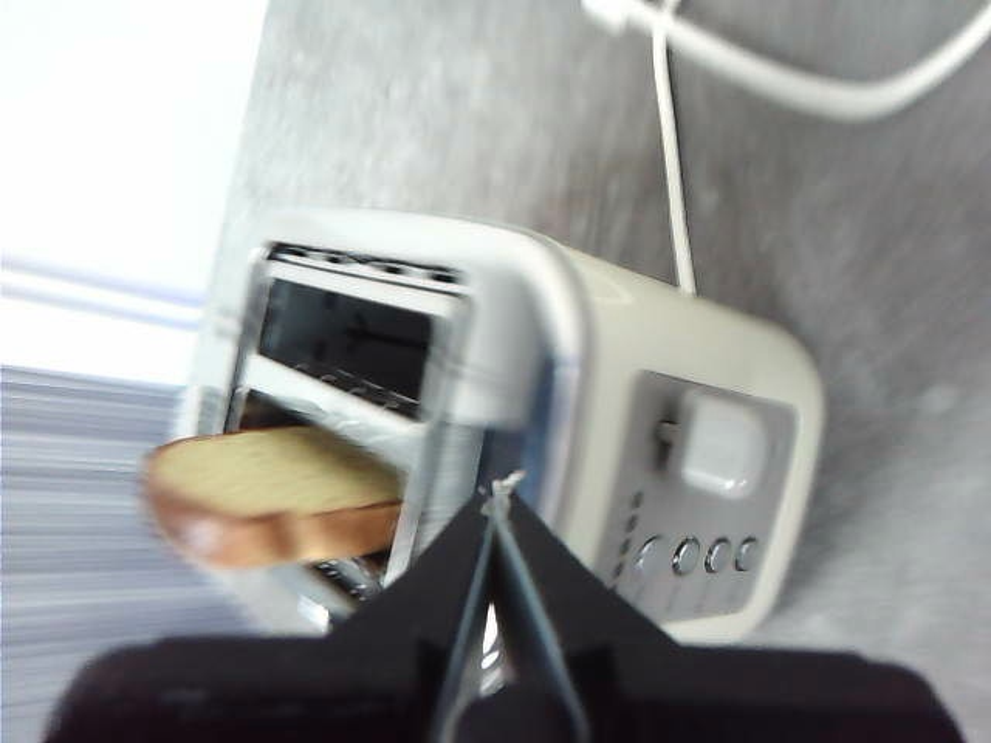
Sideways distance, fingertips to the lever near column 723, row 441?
right: 6.2 cm
